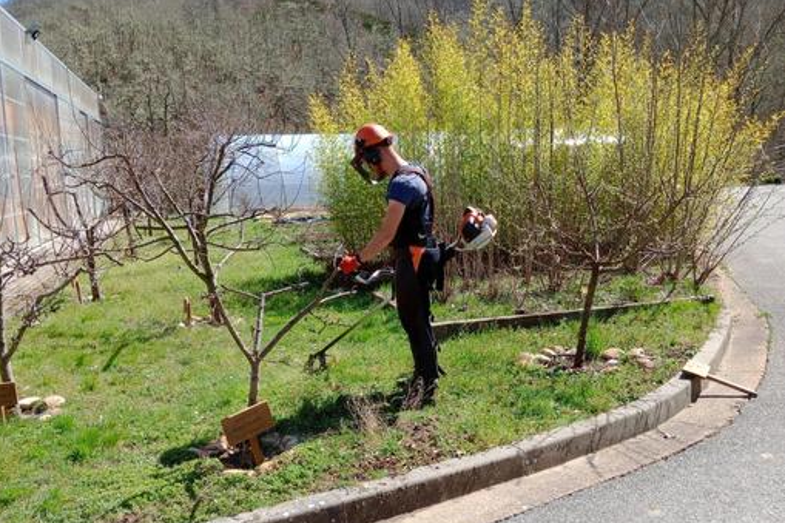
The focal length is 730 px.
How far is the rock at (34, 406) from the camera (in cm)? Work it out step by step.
Edge pixels: (18, 405), (46, 405)
Physical size ≈ 19.2 cm
Size in pixels = 46 - 18 = 28 px
Distance from the camera = focal length × physical size / size in pixels = 730 × 19.2 / 28 = 500.6 cm
